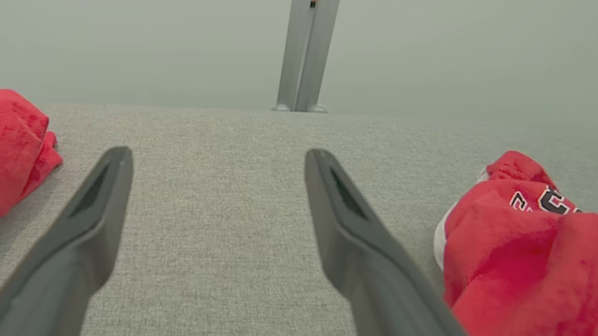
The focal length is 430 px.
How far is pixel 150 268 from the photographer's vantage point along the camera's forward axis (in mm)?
249

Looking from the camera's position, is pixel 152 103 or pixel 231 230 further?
pixel 152 103

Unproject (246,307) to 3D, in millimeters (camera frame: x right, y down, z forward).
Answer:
(-29, 78, 243)

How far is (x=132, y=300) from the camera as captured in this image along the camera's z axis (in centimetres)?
22.9

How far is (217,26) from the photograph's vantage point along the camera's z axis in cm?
68.8

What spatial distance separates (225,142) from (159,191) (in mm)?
96

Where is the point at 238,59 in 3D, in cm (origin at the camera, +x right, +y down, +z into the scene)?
(-10.2, -18.7, 72.8)

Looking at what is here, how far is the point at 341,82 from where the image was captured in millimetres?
798

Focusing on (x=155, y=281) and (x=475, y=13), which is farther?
(x=475, y=13)

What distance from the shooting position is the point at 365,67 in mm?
793

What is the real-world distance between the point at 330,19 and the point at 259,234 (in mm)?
534

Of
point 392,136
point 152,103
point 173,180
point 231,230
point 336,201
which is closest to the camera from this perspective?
point 336,201

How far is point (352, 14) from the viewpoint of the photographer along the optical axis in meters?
0.734

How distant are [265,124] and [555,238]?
0.269 m

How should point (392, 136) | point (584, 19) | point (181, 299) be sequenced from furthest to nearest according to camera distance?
point (584, 19)
point (392, 136)
point (181, 299)

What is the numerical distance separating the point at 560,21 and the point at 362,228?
896 millimetres

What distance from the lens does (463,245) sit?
236 millimetres

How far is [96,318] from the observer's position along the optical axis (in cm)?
21.6

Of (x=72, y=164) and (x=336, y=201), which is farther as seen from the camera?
(x=72, y=164)

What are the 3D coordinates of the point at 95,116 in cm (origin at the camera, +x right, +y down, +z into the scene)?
(-19.9, -5.0, 39.4)

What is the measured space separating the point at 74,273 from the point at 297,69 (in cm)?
72.3

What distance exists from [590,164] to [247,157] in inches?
13.33

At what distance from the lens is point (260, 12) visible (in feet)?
2.273
